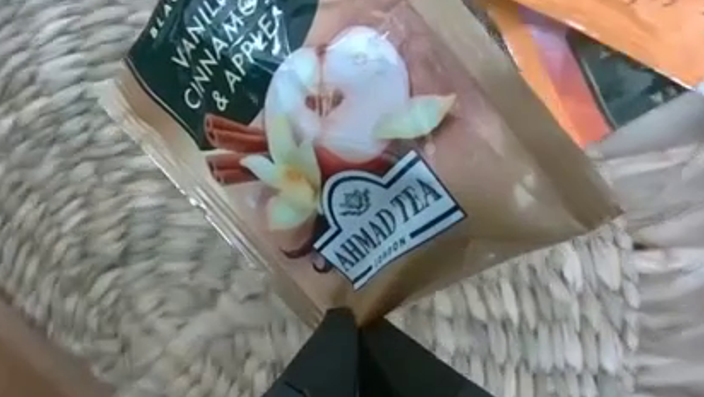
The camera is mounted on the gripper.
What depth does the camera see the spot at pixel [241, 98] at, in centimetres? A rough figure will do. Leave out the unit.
10
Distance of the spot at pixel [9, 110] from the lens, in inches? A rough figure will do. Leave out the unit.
6
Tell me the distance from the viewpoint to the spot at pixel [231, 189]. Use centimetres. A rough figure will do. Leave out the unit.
11
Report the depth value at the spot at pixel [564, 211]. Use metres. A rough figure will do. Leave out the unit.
0.10
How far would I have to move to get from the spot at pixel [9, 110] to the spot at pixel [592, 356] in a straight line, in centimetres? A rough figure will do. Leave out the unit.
17
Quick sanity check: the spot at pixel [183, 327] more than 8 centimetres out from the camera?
Yes
